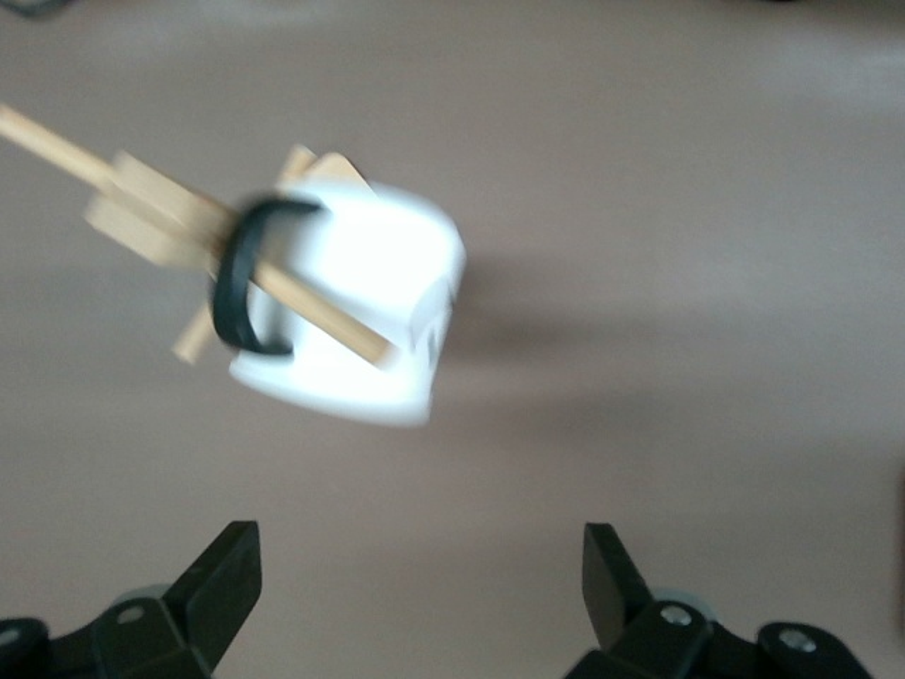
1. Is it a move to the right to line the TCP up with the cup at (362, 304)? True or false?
false
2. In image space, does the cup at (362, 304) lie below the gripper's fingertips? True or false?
False.
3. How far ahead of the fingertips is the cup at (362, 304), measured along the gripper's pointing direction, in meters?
Along the gripper's pointing direction, the cup at (362, 304) lies ahead of the fingertips by 0.063 m.
